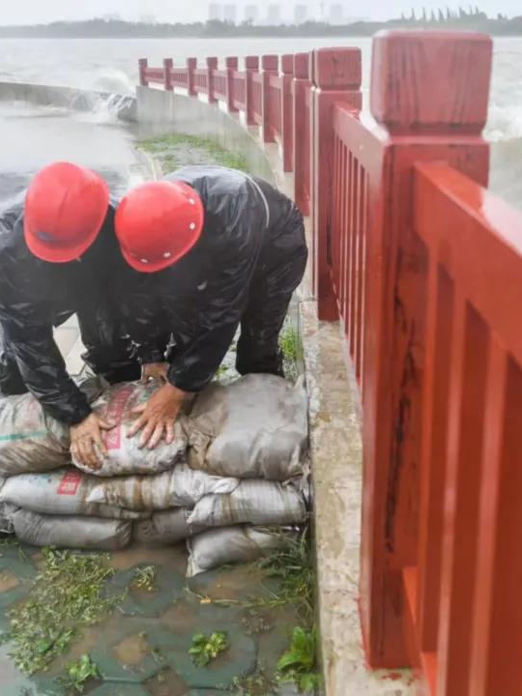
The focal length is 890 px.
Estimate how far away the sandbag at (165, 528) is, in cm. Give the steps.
Opposite edges: (132, 533), (189, 523)
True size ≈ 20.6 cm
Apparent size = √((189 - 132)² + (533 - 523)²) = 58 px
Distance = focal length · true size / apparent size = 890 · 20.6 / 58 = 316.1 cm
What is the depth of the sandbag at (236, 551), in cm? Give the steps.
Opposite edges: (186, 568), (291, 539)
True size ≈ 37.4 cm
Apparent size = √((291 - 186)² + (568 - 539)²) = 109 px
Distance = focal length · true size / apparent size = 890 · 37.4 / 109 = 305.4 cm
